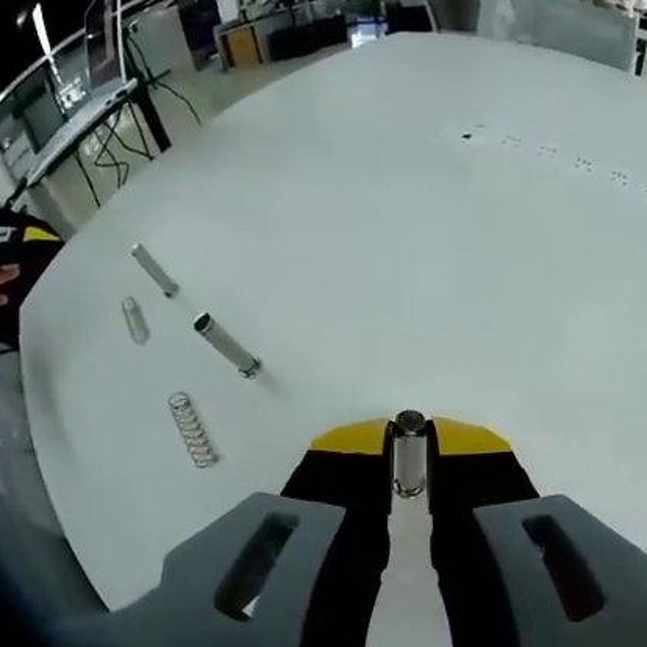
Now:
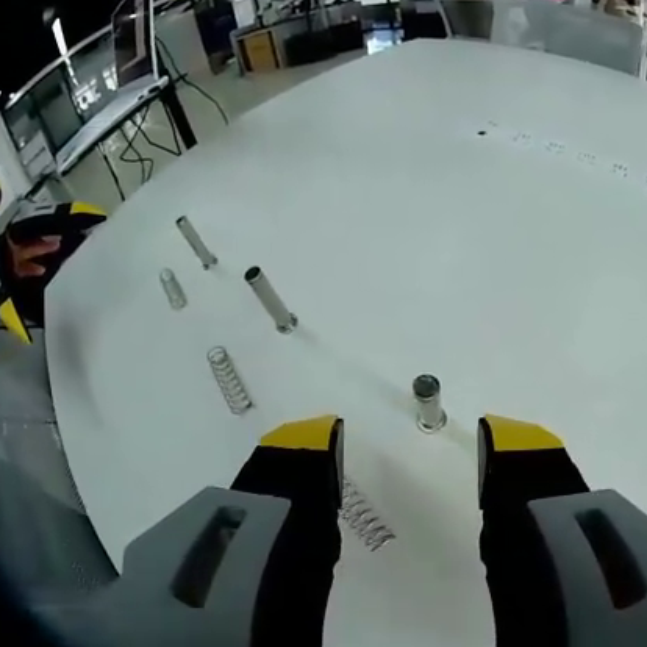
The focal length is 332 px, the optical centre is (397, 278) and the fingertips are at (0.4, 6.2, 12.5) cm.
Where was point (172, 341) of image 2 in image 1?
[136, 380]
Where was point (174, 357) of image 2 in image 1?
[138, 398]
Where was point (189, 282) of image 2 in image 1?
[151, 312]
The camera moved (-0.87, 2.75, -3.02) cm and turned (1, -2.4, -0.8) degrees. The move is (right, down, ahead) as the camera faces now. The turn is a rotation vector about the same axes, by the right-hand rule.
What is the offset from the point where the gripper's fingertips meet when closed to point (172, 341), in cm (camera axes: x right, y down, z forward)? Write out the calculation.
Match in image 1: (136, 380)
Lens distortion: too large to triangulate
Depth by eye ≈ 23.0 cm
Right of the camera ≈ -19.0 cm
Down from the camera ≈ 5.3 cm
From the fingertips = (right, down, depth) - fingertips = (-19.0, 5.3, 23.0) - (0.4, 6.2, 12.5) = (-19.4, -0.9, 10.5) cm
If I closed now, would that point be between the fingertips? no
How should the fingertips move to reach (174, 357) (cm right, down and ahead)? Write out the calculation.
Match in image 1: (138, 398)
Lens distortion: too large to triangulate
Depth by eye ≈ 21.9 cm
Right of the camera ≈ -18.1 cm
Down from the camera ≈ 6.3 cm
From the fingertips = (right, down, depth) - fingertips = (-18.1, 6.3, 21.9) - (0.4, 6.2, 12.5) = (-18.5, 0.1, 9.4) cm
If I closed now, would that point be between the fingertips? no
